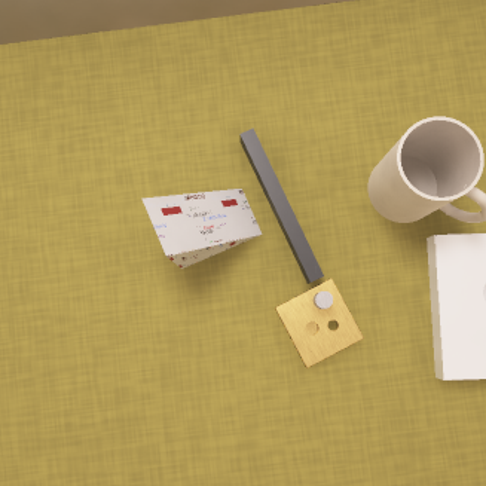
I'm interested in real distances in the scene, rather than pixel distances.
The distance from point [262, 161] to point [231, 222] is 7.1 cm.
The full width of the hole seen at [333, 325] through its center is 1.1 cm.
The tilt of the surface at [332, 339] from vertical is 89 degrees.
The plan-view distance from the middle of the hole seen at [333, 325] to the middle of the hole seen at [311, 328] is 2.1 cm.
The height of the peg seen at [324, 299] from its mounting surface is 1.5 cm.
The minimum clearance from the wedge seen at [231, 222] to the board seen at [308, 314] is 7.3 cm.
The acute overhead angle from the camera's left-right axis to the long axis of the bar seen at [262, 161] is 65 degrees.
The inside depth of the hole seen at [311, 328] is 0.7 cm.
